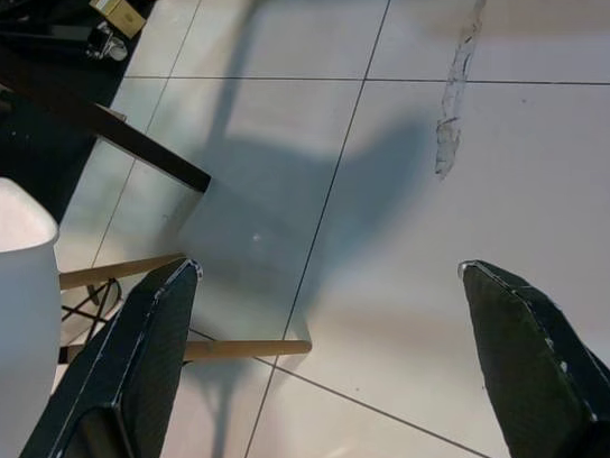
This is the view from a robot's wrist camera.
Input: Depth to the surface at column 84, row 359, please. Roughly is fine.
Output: 0.07 m
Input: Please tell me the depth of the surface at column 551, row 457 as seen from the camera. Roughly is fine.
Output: 0.08 m
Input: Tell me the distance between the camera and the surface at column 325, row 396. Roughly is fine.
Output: 0.73 m
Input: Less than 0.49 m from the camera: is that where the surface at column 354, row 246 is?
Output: No
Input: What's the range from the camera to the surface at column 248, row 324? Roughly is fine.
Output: 0.86 m
